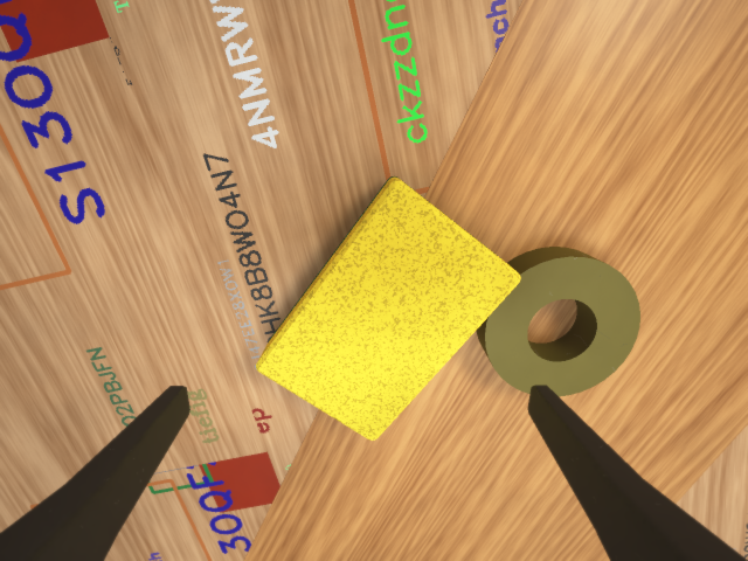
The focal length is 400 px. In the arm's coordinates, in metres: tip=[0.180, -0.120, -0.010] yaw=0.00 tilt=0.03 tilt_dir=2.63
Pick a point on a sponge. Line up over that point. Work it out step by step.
Sponge: at (386, 311)
Where the gripper would land: (364, 329)
Offset right in the picture ≈ 0.009 m
Offset up in the picture ≈ 0.008 m
Picture right, in the arm's axes = (cos(yaw), sin(yaw)) = (cos(0.00), sin(0.00)) = (1.000, 0.000)
Picture up, in the arm's axes = (-sin(yaw), cos(yaw)) = (0.000, 1.000)
Move = offset right · picture right + offset up · picture up = 0.009 · (1.000, 0.000) + 0.008 · (0.000, 1.000) = (0.009, 0.008) m
Goal = tip + move = (0.180, -0.120) + (0.009, 0.008) = (0.189, -0.112) m
Distance to move = √(0.009² + 0.008²) = 0.012 m
Lined up to begin with (within 0.02 m)? 0.012 < 0.02, so yes
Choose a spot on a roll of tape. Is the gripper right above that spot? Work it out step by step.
Roll of tape: at (586, 339)
Where the gripper would land: (364, 329)
Offset right in the picture ≈ 0.106 m
Offset up in the picture ≈ -0.011 m
Picture right, in the arm's axes = (cos(yaw), sin(yaw)) = (cos(0.00), sin(0.00)) = (1.000, 0.000)
Picture up, in the arm's axes = (-sin(yaw), cos(yaw)) = (0.000, 1.000)
Move = offset right · picture right + offset up · picture up = 0.106 · (1.000, 0.000) + (-0.011) · (0.000, 1.000) = (0.106, -0.011) m
Goal = tip + move = (0.180, -0.120) + (0.106, -0.011) = (0.286, -0.131) m
Distance to move = √(0.106² + (-0.011)²) = 0.107 m
Lined up (within 0.02 m)? 0.107 ≥ 0.02, so no
